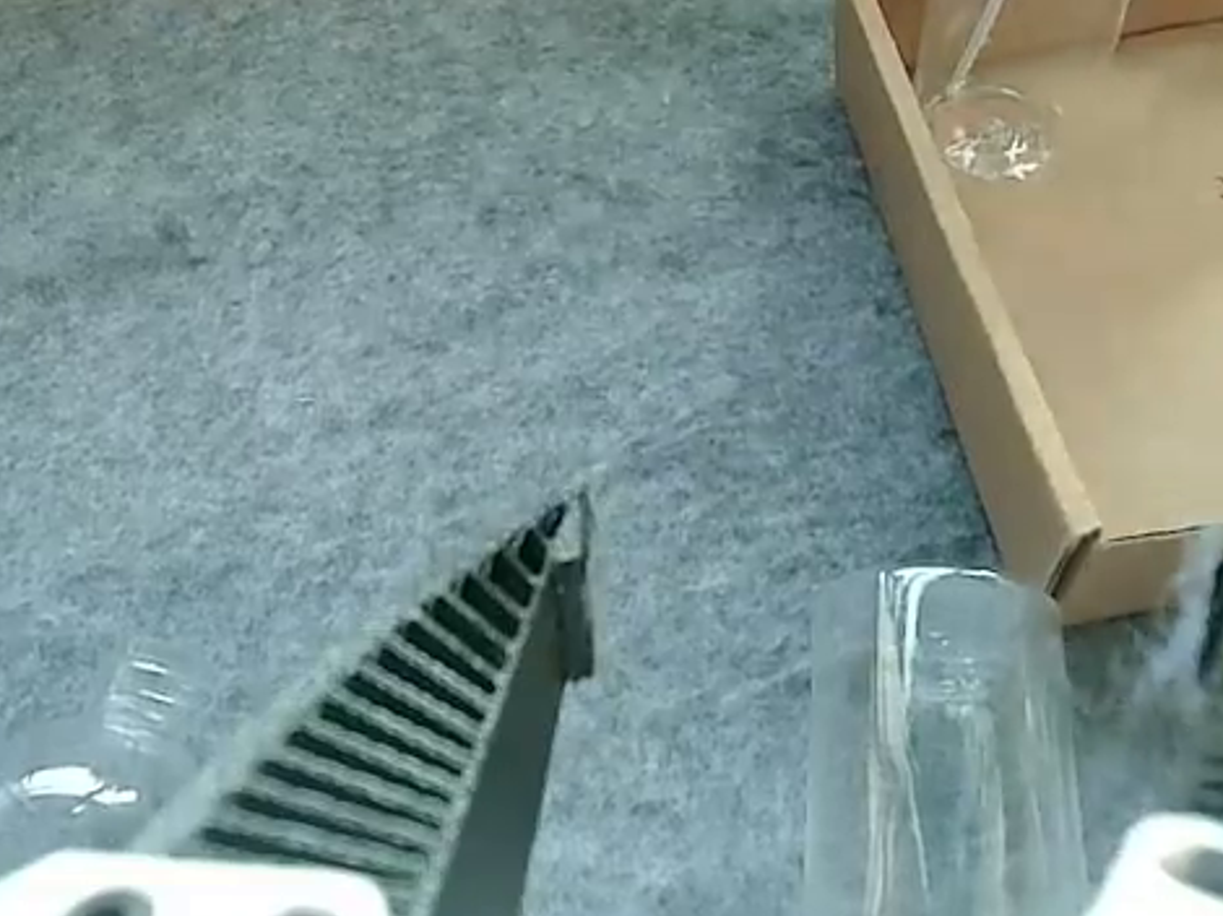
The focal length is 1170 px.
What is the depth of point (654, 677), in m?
0.219
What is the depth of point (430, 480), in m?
0.246
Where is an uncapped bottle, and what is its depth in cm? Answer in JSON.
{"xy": [948, 771], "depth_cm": 20.7}
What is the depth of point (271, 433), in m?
0.254
